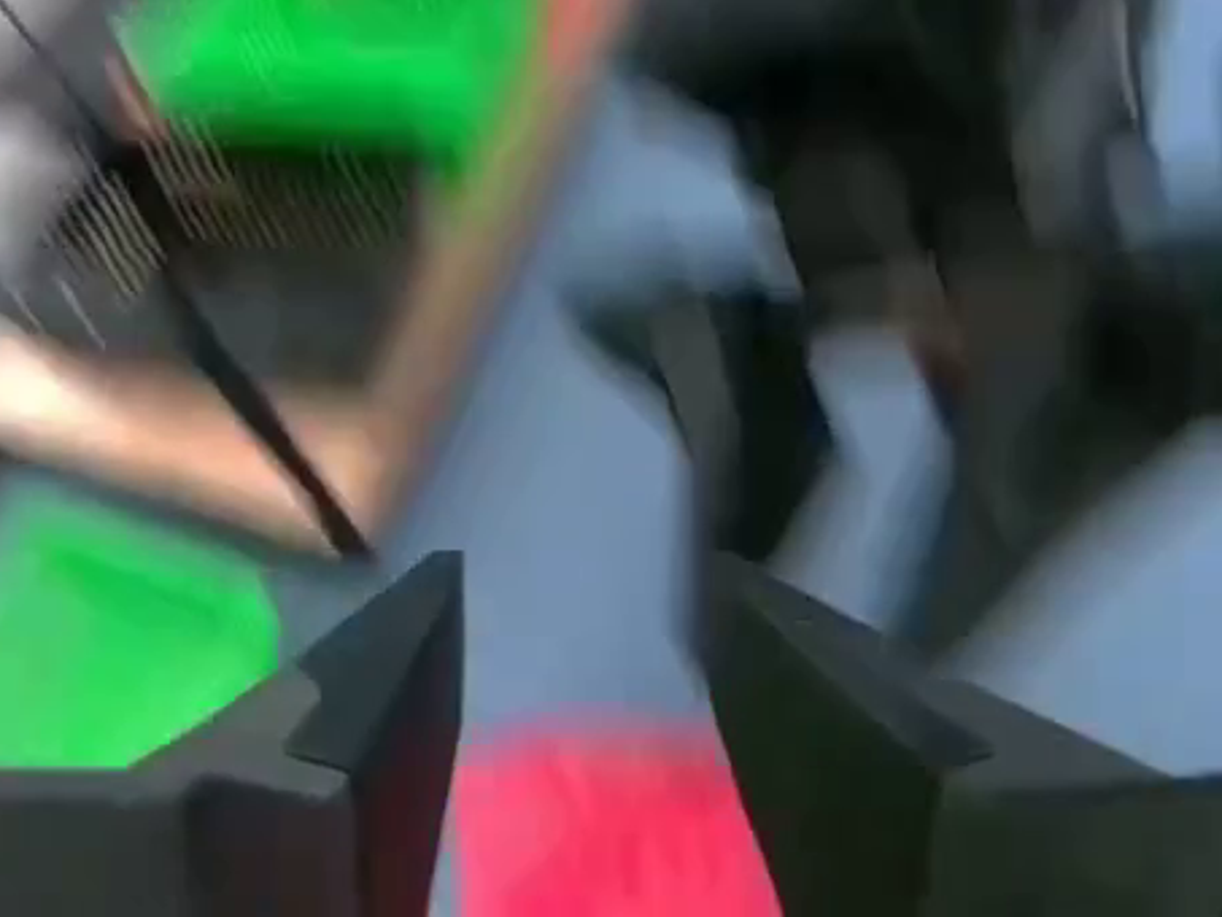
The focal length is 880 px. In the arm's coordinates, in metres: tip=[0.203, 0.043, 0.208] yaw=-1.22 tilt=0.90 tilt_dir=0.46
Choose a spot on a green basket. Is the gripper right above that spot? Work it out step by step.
Green basket: at (389, 12)
Spot straight below the gripper: (616, 827)
Gap right in the picture ≈ -0.089 m
Gap up in the picture ≈ 0.374 m
Picture right, in the arm's axes = (cos(yaw), sin(yaw)) = (cos(-1.22), sin(-1.22)) = (0.344, -0.939)
Picture up, in the arm's axes = (-sin(yaw), cos(yaw)) = (0.939, 0.344)
Move = gap right × picture right + gap up × picture up = -0.089 × (0.344, -0.939) + 0.374 × (0.939, 0.344) = (0.321, 0.212) m
New position = tip + move = (0.203, 0.043) + (0.321, 0.212) = (0.524, 0.255) m
Length of the move = √(0.321² + 0.212²) = 0.385 m
Lined up (within 0.02 m)? 0.385 ≥ 0.02, so no
